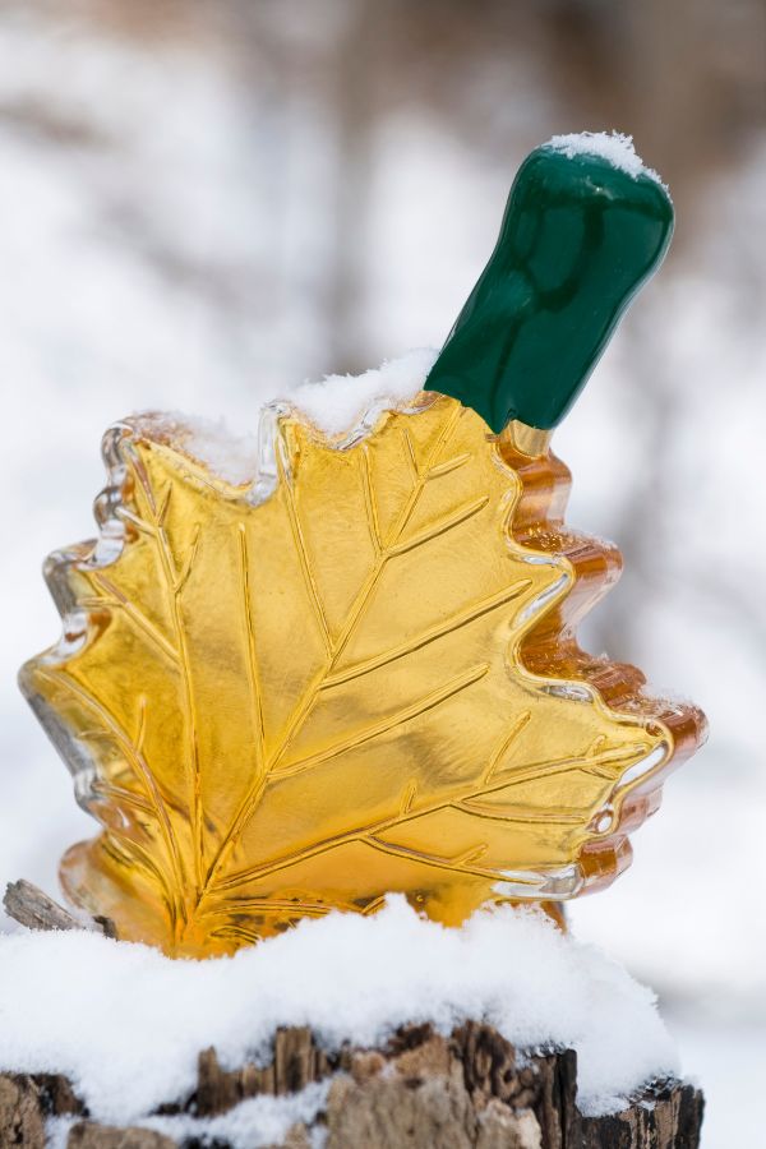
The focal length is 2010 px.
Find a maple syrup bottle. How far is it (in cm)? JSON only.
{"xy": [372, 628], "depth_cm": 36.3}
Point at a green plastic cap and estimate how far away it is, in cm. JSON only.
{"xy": [555, 285], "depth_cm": 35.2}
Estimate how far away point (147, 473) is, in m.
0.38
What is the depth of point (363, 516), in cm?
36.3
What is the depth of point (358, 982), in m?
0.33
